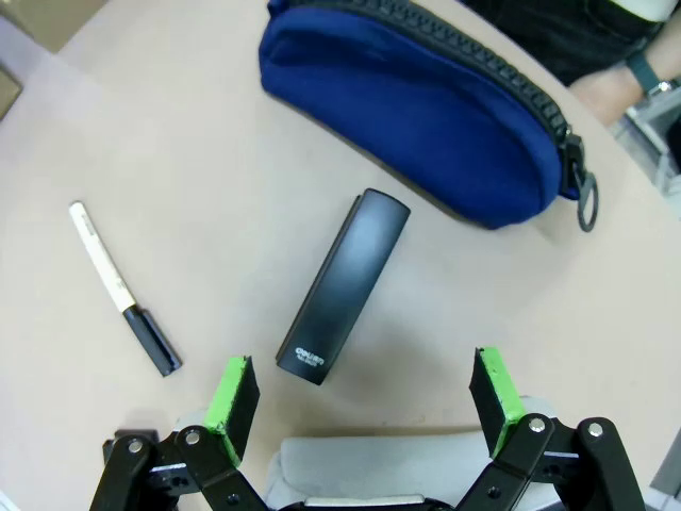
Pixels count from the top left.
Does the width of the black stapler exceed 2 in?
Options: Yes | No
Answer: No
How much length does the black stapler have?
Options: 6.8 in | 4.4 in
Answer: 4.4 in
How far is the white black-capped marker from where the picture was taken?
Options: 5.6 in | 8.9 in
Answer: 8.9 in
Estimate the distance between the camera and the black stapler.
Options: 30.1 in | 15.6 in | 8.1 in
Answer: 8.1 in
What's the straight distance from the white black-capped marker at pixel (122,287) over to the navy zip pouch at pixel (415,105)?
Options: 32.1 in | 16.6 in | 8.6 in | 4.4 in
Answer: 8.6 in
